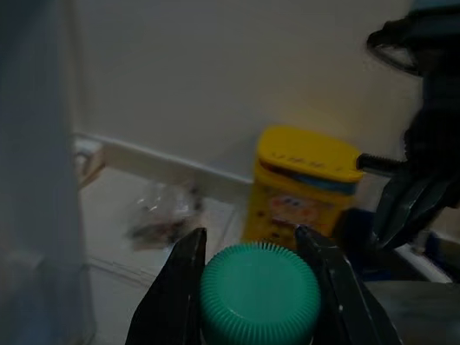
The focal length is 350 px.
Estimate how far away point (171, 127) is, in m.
0.951
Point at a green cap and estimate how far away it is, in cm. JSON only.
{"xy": [259, 308], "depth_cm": 7.1}
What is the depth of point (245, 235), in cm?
85.9
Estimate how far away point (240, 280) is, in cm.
7.7
